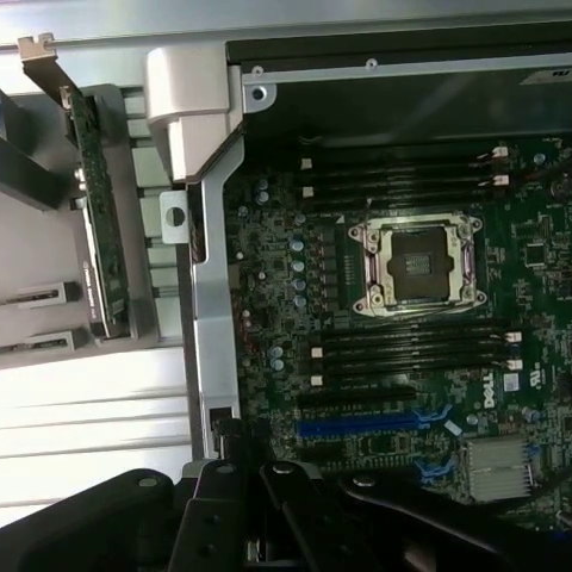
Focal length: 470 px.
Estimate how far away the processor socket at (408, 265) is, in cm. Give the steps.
Actual size ≈ 8.4 cm
Edge pixels: (363, 268), (473, 261)
Apparent size = √((473 − 363)² + (268 − 261)²) = 110 px
Distance = focal length × actual size ÷ apparent size = 470 × 8.4 ÷ 110 = 35.9 cm
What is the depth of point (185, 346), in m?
0.359
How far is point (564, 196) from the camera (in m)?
0.352
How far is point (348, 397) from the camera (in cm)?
35.4
